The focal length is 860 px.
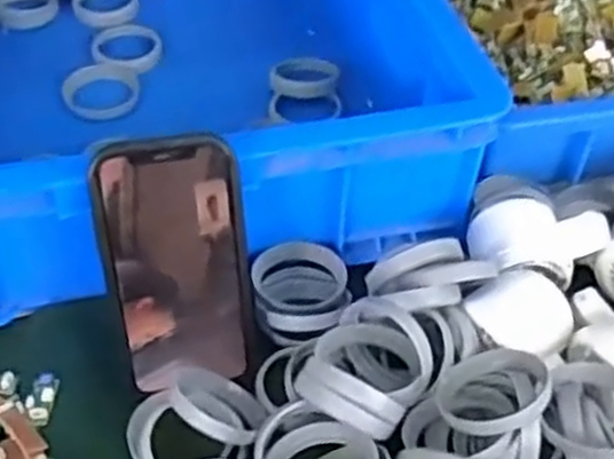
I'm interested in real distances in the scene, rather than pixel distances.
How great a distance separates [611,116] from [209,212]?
11.32 inches

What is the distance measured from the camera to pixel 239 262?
48.0 centimetres

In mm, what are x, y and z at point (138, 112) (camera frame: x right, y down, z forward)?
(-133, -90, 686)

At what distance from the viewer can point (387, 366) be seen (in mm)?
497

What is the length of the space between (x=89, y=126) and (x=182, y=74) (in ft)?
0.316

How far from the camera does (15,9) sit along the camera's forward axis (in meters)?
0.793

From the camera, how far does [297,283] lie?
0.557m

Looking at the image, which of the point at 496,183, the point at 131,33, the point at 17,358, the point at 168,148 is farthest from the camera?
the point at 131,33

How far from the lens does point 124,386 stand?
1.631ft

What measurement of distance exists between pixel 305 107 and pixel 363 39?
0.238 ft

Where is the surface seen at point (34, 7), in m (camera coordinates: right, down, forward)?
(-0.245, -0.198, 0.797)

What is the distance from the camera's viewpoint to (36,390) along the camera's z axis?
498mm

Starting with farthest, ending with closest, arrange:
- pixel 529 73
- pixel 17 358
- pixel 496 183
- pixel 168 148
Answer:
pixel 529 73
pixel 496 183
pixel 17 358
pixel 168 148

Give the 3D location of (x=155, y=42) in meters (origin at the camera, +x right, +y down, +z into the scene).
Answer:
(-0.131, -0.159, 0.759)

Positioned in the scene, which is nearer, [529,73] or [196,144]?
[196,144]

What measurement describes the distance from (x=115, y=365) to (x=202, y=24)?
386mm

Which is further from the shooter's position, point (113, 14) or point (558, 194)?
point (113, 14)

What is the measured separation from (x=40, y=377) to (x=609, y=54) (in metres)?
0.476

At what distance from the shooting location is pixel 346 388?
1.421ft

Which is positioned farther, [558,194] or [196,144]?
[558,194]

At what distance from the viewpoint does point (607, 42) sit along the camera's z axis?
69.1 centimetres

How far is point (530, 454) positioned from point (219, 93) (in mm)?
402

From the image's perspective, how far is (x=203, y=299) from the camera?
19.04 inches
